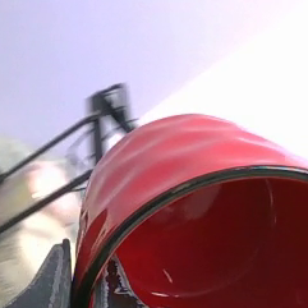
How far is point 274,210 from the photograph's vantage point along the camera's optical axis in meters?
0.183

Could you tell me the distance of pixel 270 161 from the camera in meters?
0.114

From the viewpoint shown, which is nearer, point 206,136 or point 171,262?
point 206,136

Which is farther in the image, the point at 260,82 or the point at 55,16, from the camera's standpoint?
the point at 260,82

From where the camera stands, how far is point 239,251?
0.614ft

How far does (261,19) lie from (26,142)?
1.519 feet

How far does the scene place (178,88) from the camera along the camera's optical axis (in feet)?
3.201

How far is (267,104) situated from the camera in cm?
90.0

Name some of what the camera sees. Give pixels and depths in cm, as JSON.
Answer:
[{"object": "red mug", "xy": [239, 242], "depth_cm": 18.7}]

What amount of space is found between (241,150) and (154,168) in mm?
22

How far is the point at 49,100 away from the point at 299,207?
700 millimetres

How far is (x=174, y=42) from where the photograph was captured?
2.776 feet

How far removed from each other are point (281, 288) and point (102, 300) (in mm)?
93

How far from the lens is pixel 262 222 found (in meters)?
0.186

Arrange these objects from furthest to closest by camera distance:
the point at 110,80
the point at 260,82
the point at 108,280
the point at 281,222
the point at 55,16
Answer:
the point at 260,82
the point at 110,80
the point at 55,16
the point at 281,222
the point at 108,280

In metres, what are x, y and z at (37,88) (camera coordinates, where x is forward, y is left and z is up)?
(0.790, 0.184, 0.102)

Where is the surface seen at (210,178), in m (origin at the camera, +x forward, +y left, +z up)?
(0.110, -0.012, -0.005)

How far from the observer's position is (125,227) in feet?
0.357
